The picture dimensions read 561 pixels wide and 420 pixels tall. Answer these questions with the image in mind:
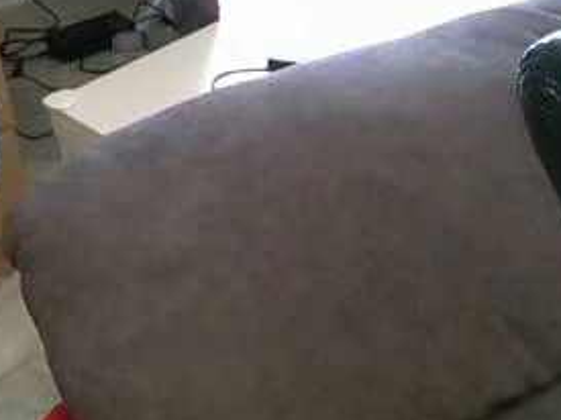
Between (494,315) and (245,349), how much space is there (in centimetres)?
16.1

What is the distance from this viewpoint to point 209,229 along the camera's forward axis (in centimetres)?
48.0

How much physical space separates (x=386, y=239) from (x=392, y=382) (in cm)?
8.2

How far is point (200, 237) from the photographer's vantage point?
1.564ft

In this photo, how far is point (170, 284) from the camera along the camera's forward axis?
1.517 ft

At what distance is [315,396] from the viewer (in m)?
0.464

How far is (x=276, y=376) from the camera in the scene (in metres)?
0.457

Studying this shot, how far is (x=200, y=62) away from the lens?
3.515 ft

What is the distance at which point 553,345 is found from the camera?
0.538 metres

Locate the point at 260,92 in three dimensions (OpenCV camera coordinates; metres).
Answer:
(-0.015, -0.083, 0.575)

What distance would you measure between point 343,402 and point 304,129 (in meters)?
0.173

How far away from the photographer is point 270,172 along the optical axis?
509mm

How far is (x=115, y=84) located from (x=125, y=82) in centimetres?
1.4

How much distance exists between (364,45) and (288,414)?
31.3 centimetres

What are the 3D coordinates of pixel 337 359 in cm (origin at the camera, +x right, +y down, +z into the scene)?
(3.0, 8.3, 47.1)

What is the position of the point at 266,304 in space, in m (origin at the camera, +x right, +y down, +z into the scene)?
(-0.009, 0.053, 0.467)

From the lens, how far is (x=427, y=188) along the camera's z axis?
52.4cm

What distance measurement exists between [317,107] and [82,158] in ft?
0.533
